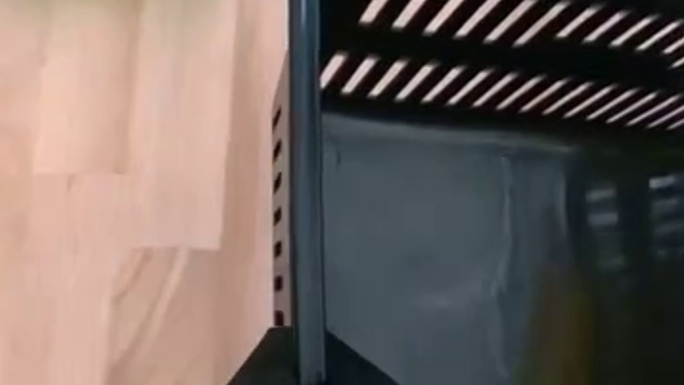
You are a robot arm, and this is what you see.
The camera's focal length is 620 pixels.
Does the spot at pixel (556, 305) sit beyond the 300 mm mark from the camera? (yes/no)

no

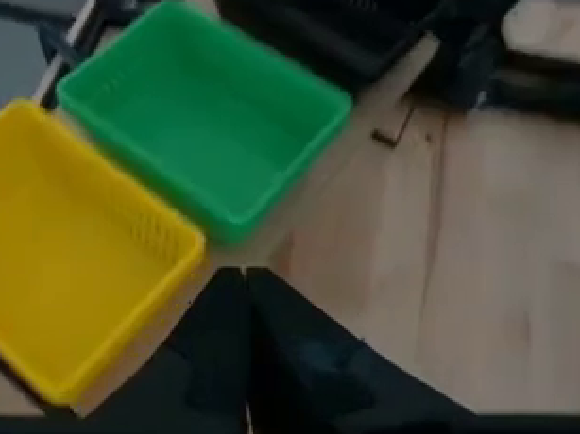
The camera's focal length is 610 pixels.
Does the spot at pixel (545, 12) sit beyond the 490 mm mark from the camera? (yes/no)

yes

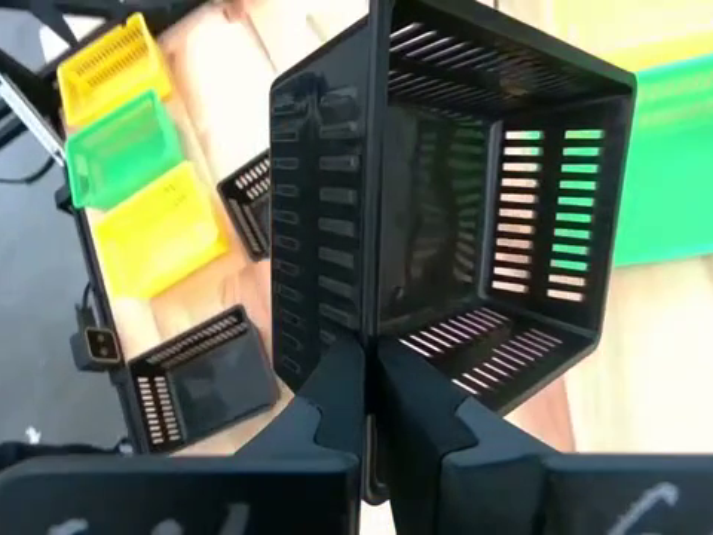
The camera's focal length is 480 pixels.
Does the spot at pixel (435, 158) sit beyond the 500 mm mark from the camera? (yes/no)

no

